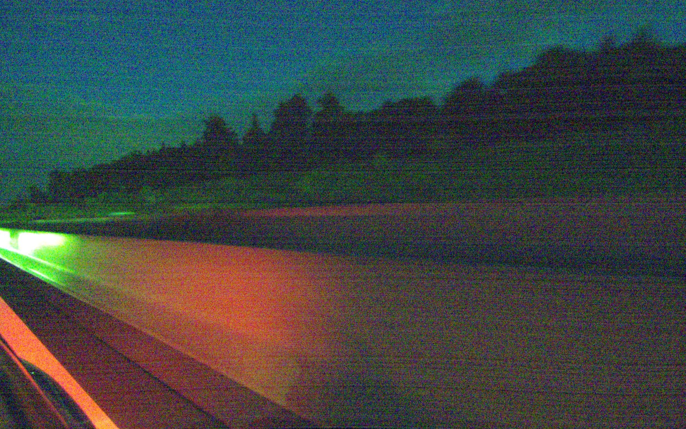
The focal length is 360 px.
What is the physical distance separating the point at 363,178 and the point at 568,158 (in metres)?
18.1

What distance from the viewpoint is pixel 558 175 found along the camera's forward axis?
23.4 metres

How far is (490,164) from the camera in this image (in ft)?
95.5

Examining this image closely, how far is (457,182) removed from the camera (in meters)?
28.4

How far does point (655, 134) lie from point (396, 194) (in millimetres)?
17807

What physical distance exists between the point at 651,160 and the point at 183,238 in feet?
84.8

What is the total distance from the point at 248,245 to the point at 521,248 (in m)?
4.13

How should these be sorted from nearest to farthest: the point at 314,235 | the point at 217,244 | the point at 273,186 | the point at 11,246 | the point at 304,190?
1. the point at 314,235
2. the point at 217,244
3. the point at 11,246
4. the point at 304,190
5. the point at 273,186

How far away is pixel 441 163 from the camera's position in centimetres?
3311

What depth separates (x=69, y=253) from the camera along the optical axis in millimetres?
8068

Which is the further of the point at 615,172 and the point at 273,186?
the point at 273,186

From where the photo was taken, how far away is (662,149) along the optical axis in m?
21.5

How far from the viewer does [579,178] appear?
2224 centimetres

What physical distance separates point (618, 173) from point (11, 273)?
28.8 meters

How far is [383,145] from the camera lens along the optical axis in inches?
3030

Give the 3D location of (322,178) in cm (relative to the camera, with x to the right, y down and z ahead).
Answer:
(-177, -387, 4116)

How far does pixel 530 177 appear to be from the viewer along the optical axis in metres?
24.7

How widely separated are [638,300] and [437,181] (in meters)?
29.4

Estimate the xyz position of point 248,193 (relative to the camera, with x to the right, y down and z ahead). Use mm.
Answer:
(-12323, -2604, 48988)

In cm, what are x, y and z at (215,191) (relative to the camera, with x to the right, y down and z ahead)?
(-1975, -343, 5750)

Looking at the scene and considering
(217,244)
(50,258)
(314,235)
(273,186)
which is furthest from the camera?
(273,186)

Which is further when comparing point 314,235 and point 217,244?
point 217,244
